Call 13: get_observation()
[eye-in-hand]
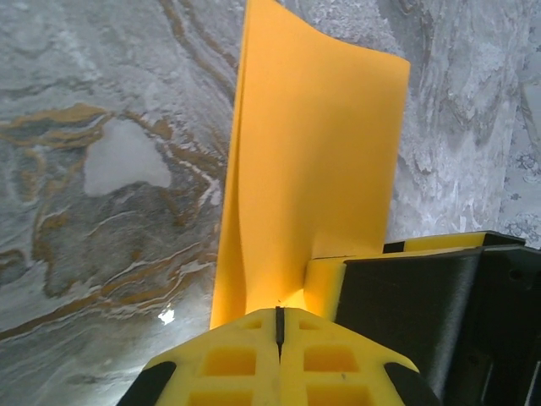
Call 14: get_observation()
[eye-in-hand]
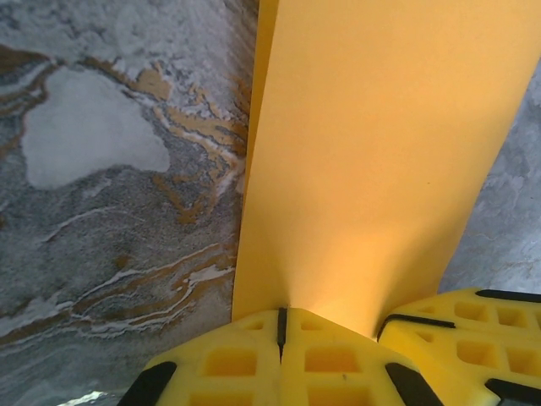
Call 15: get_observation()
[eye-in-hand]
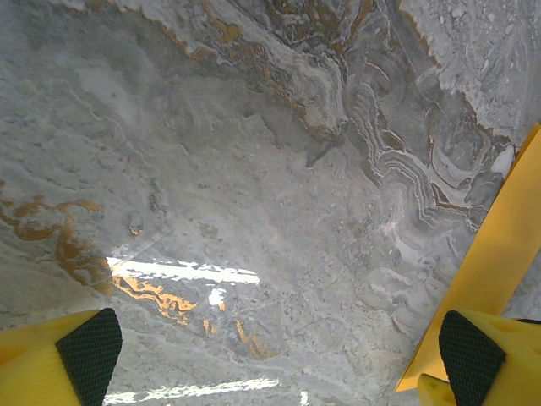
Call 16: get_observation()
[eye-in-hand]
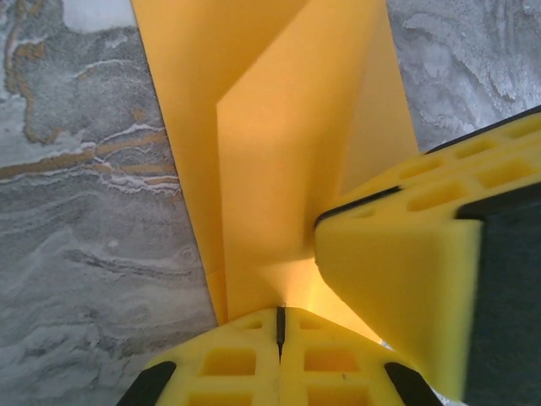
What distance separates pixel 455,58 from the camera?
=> 15.7 centimetres
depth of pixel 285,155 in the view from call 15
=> 11.6 centimetres
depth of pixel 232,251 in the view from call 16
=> 8.6 centimetres
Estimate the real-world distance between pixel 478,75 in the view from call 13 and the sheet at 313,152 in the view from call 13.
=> 26.4 centimetres
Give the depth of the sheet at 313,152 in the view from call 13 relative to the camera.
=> 12.9 centimetres
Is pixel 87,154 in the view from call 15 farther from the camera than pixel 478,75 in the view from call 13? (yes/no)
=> No
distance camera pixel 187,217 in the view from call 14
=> 6.6 centimetres
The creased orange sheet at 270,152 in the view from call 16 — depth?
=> 8.9 centimetres
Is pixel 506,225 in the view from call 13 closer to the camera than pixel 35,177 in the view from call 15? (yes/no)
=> No
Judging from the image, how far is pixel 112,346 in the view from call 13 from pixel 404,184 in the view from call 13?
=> 18.6 centimetres
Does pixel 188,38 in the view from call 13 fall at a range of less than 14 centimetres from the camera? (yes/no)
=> Yes
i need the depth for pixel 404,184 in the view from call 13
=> 21.3 centimetres
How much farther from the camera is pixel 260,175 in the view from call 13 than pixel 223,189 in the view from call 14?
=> 4.4 centimetres
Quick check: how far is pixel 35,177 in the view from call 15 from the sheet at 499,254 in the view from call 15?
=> 26.0 centimetres
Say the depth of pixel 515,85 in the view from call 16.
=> 20.2 centimetres
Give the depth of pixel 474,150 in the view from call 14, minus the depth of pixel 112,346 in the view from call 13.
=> 2.8 centimetres
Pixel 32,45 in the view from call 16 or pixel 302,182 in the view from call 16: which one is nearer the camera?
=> Pixel 32,45 in the view from call 16
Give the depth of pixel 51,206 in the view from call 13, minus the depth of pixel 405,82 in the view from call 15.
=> -6.1 centimetres
